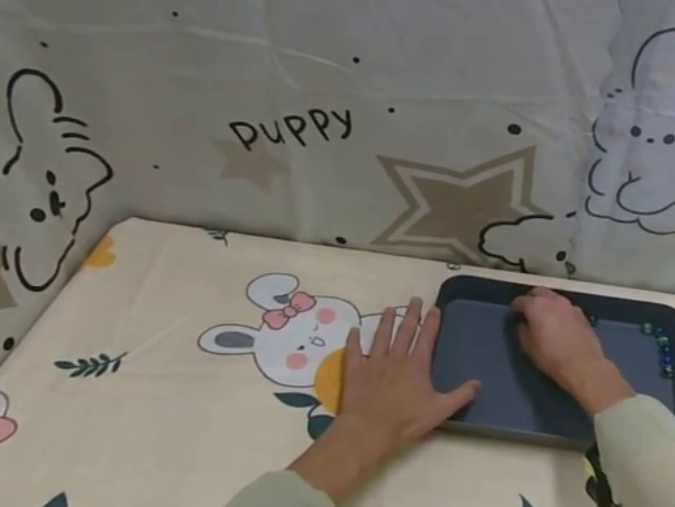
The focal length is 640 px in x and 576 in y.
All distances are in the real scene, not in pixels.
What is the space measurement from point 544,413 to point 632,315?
174mm

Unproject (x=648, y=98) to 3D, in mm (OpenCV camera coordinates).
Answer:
(281, -158, 536)

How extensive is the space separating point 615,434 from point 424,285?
1.058ft

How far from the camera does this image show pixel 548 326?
57.9cm

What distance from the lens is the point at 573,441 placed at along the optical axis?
0.581 metres

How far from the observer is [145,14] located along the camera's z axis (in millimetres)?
622

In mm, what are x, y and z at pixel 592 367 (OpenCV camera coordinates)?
(219, 112, 534)

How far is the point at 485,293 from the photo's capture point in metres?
0.705

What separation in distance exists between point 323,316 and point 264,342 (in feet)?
0.217

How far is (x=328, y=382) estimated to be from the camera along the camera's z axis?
663 millimetres

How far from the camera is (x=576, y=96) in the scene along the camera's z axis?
54.8 centimetres

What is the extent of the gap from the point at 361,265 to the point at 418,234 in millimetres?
80

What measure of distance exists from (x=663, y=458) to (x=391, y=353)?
0.275 m

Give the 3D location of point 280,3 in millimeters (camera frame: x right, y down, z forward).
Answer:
(-48, -242, 571)

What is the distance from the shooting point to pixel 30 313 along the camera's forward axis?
0.745 meters

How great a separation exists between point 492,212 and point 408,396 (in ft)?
0.817

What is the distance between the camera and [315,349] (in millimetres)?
692

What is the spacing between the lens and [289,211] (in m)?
0.773
